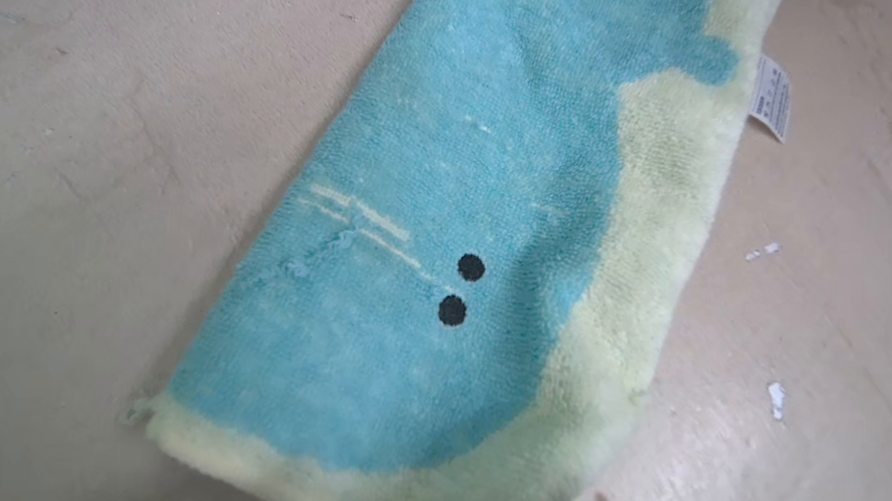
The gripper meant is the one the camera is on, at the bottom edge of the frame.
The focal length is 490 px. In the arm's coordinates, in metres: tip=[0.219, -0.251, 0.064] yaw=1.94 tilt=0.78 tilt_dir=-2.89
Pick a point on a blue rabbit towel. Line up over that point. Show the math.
Blue rabbit towel: at (414, 375)
Spot straight below the gripper: (466, 466)
Error right in the image ≈ -0.014 m
Error up in the image ≈ 0.022 m
Image right, in the arm's axes = (cos(yaw), sin(yaw)) = (cos(1.94), sin(1.94)) = (-0.361, 0.933)
Image up, in the arm's axes = (-sin(yaw), cos(yaw)) = (-0.933, -0.361)
Move = error right · image right + error up · image up = -0.014 · (-0.361, 0.933) + 0.022 · (-0.933, -0.361) = (-0.015, -0.021) m
New position = tip + move = (0.219, -0.251) + (-0.015, -0.021) = (0.204, -0.272) m
Length of the move = √((-0.015)² + (-0.021)²) = 0.026 m
Lined up before the move (within 0.02 m)? 0.026 ≥ 0.02, so no
